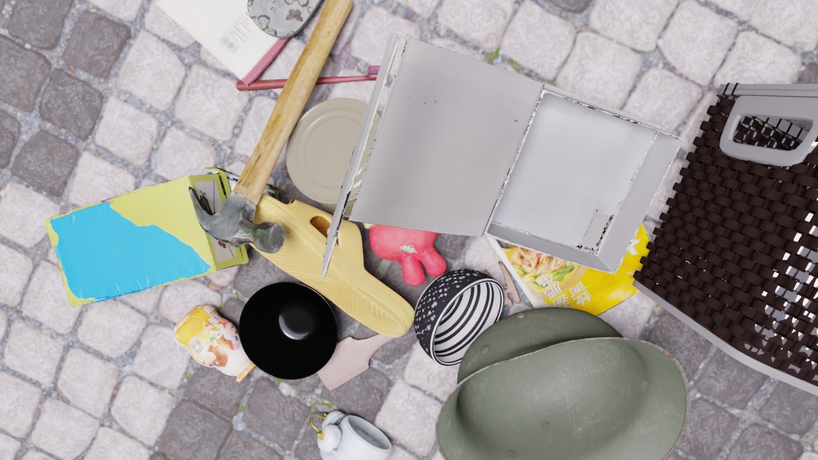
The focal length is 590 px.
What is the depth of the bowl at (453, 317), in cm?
71.2
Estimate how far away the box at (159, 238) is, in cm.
72.0
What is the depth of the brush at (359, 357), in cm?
76.6
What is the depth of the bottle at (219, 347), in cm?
75.0
